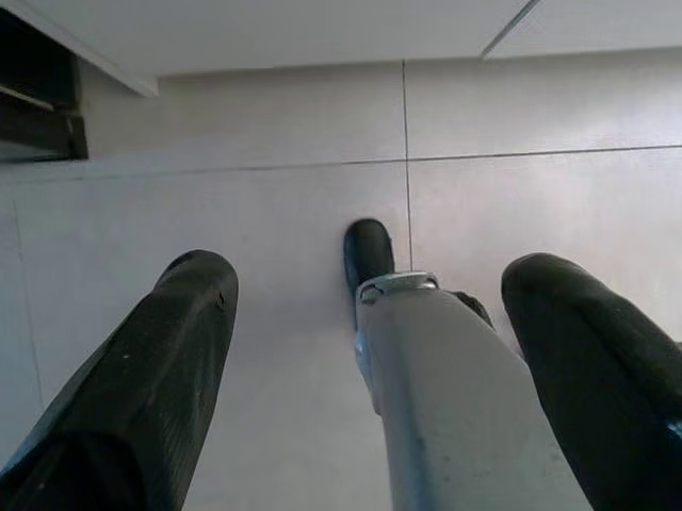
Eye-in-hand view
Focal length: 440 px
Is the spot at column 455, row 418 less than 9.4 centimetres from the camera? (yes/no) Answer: no
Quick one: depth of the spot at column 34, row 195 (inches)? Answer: About 23.7 inches from the camera.
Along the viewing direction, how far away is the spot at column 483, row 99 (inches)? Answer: Estimated at 23.7 inches.
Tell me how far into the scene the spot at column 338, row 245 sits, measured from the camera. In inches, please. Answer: It's 23.9 inches away.
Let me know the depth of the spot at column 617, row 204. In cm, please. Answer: It's 61.6 centimetres away.
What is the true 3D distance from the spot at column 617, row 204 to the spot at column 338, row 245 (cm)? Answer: It comes to 40.3 centimetres.
